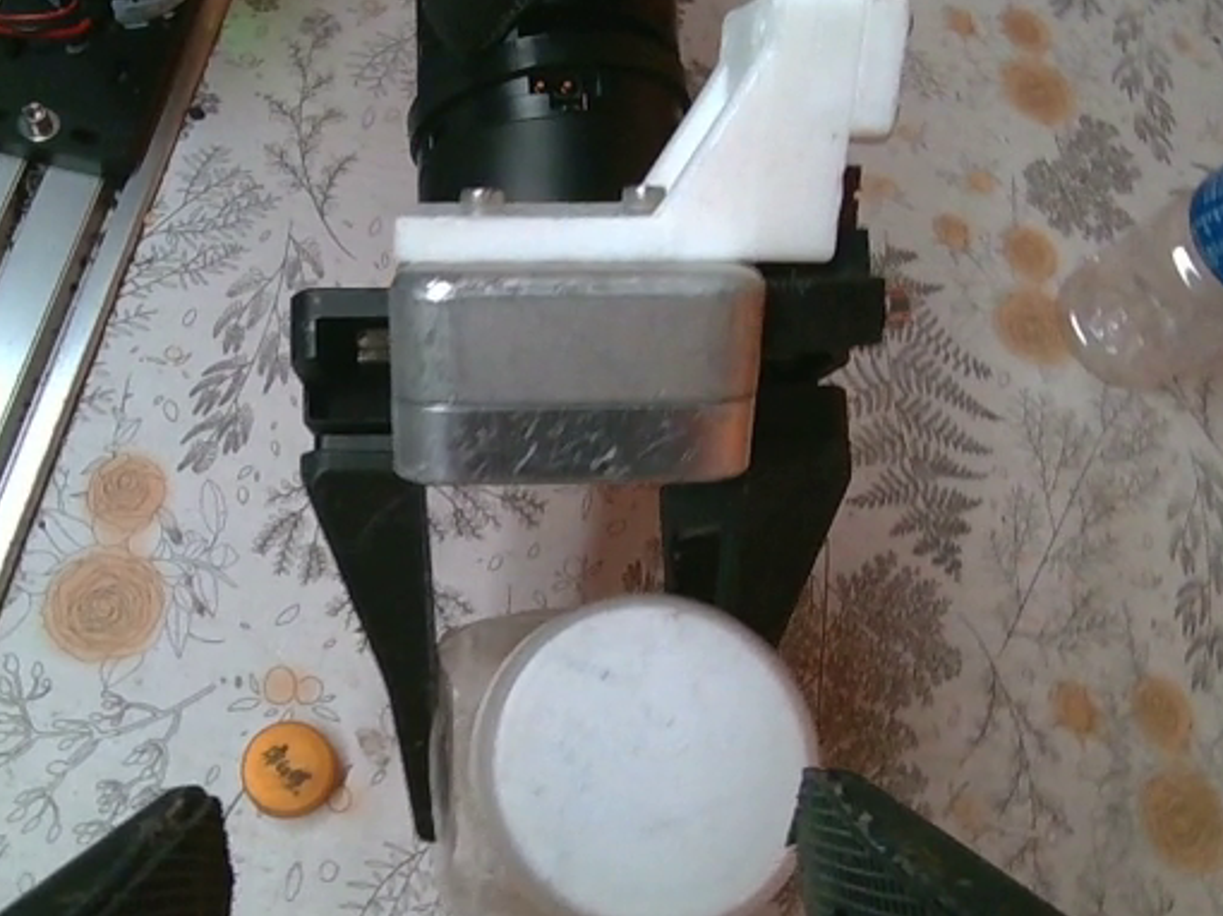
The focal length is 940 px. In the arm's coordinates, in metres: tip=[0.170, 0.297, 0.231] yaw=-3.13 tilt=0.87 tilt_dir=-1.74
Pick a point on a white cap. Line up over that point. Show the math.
White cap: pixel (648, 763)
Spot straight below the gripper: (501, 823)
Error right in the image ~ 0.016 m
Error up in the image ~ 0.006 m
Image right, in the arm's axes = (cos(yaw), sin(yaw)) = (cos(-3.13), sin(-3.13)) = (-1.000, -0.012)
Image up, in the arm's axes = (-sin(yaw), cos(yaw)) = (0.012, -1.000)
Move = error right * image right + error up * image up = 0.016 * (-1.000, -0.012) + 0.006 * (0.012, -1.000) = (-0.016, -0.006) m
Target = tip + move = (0.170, 0.297) + (-0.016, -0.006) = (0.154, 0.291) m
Length of the move = sqrt((-0.016)**2 + (-0.006)**2) = 0.017 m
Already lined up (within 0.02 m)? 0.017 < 0.02, so yes
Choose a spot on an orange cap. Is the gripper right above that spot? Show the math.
Orange cap: pixel (293, 770)
Spot straight below the gripper: (501, 823)
Error right in the image ~ -0.027 m
Error up in the image ~ 0.027 m
Image right, in the arm's axes = (cos(yaw), sin(yaw)) = (cos(-3.13), sin(-3.13)) = (-1.000, -0.012)
Image up, in the arm's axes = (-sin(yaw), cos(yaw)) = (0.012, -1.000)
Move = error right * image right + error up * image up = -0.027 * (-1.000, -0.012) + 0.027 * (0.012, -1.000) = (0.027, -0.027) m
Target = tip + move = (0.170, 0.297) + (0.027, -0.027) = (0.197, 0.270) m
Length of the move = sqrt(0.027**2 + (-0.027)**2) = 0.038 m
Lined up (within 0.02 m)? 0.038 >= 0.02, so no
